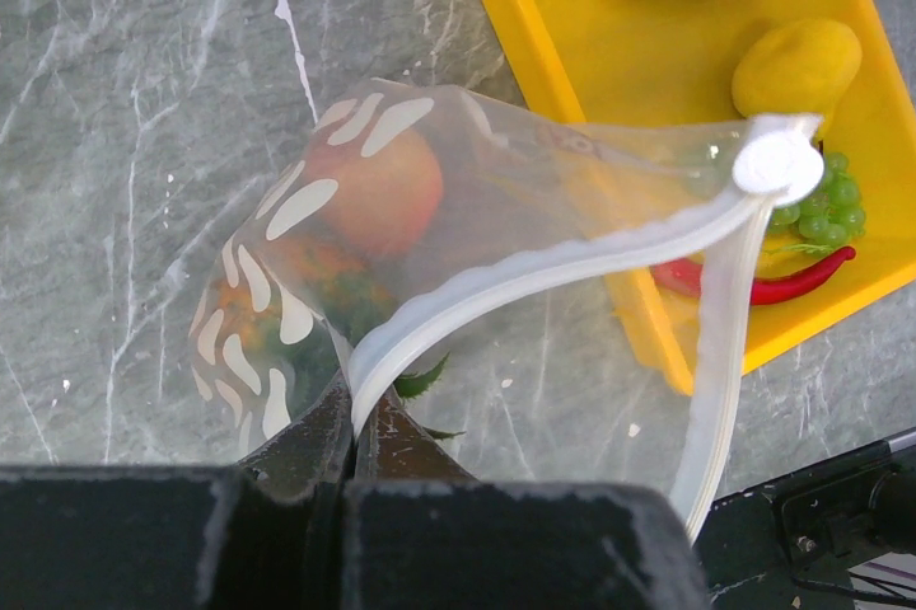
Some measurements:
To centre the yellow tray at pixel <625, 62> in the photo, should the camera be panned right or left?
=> right
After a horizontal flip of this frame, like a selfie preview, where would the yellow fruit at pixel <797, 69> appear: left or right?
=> left
